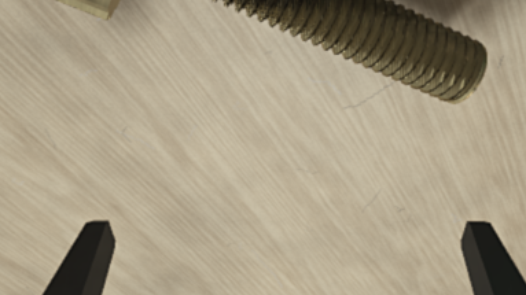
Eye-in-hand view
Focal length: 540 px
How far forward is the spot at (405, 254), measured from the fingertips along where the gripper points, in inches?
2.1
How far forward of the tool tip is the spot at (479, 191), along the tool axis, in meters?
0.052
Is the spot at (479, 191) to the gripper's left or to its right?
right
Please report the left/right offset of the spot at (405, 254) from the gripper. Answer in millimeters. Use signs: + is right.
46
